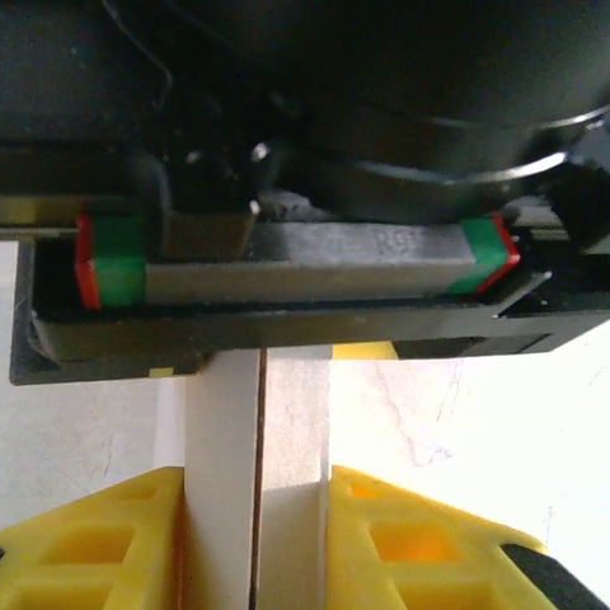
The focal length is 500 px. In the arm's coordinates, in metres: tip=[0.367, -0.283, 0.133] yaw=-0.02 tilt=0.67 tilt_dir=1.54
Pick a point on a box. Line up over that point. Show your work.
Box: pixel (221, 470)
Where the gripper would land: (250, 495)
Error right in the image ≈ -0.005 m
Error up in the image ≈ 0.006 m
Image right, in the arm's axes = (cos(yaw), sin(yaw)) = (cos(-0.02), sin(-0.02)) = (1.000, -0.020)
Image up, in the arm's axes = (-sin(yaw), cos(yaw)) = (0.020, 1.000)
Move = error right · image right + error up · image up = -0.005 · (1.000, -0.020) + 0.006 · (0.020, 1.000) = (-0.005, 0.006) m
New position = tip + move = (0.367, -0.283) + (-0.005, 0.006) = (0.362, -0.277) m
Distance to move = √((-0.005)² + 0.006²) = 0.008 m
Already lined up (within 0.02 m)? 0.008 < 0.02, so yes
